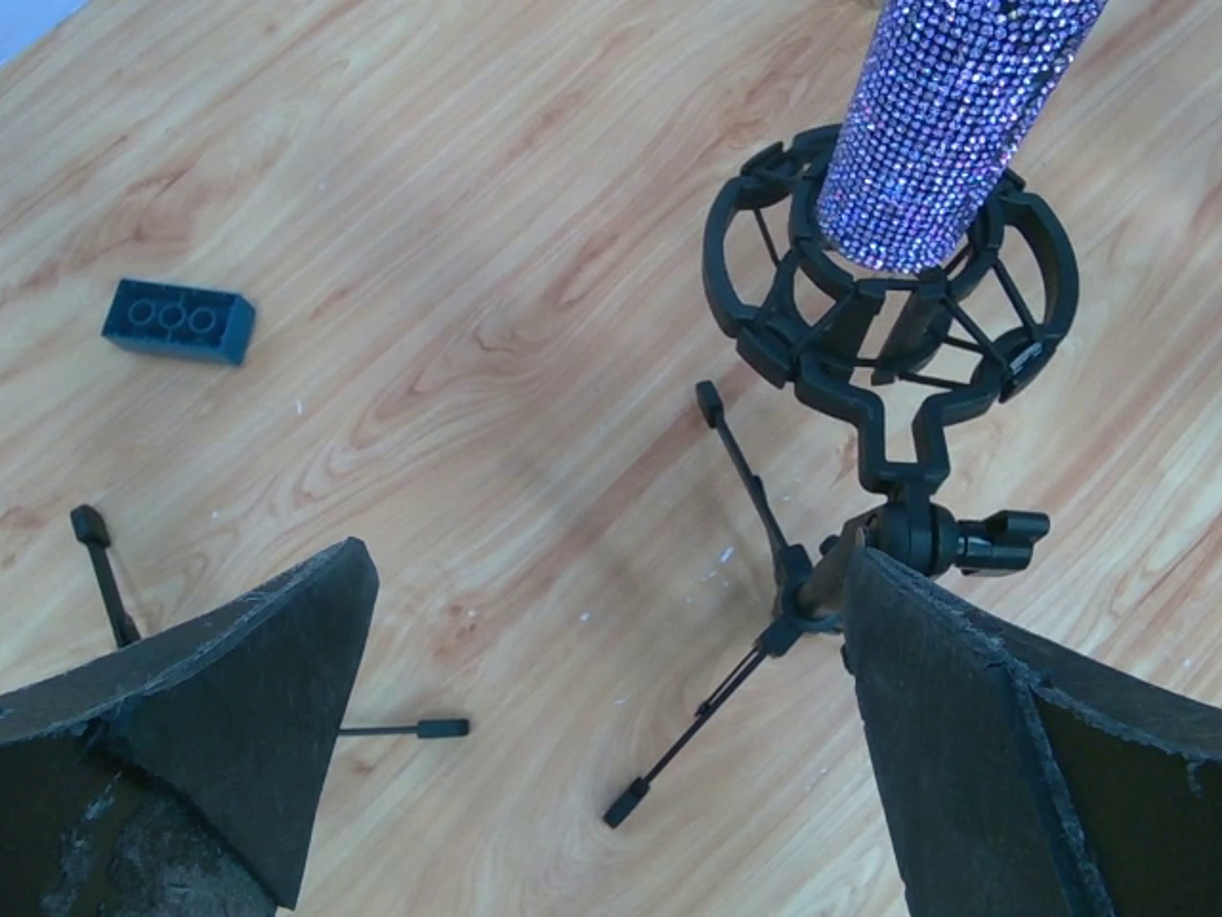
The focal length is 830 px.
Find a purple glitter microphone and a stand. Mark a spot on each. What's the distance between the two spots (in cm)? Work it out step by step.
Purple glitter microphone: pixel (969, 58), depth ≈ 14.7 cm
Stand: pixel (800, 352), depth ≈ 21.7 cm
Difference across the image ≈ 4.6 cm
Depth difference = 21.7 - 14.7 = 7.0 cm
Straight-line distance = √(difference across the image² + depth difference²) = √(4.6² + 7.0²) = 8.4 cm
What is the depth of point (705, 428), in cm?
39.2
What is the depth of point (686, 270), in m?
0.415
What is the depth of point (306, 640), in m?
0.117
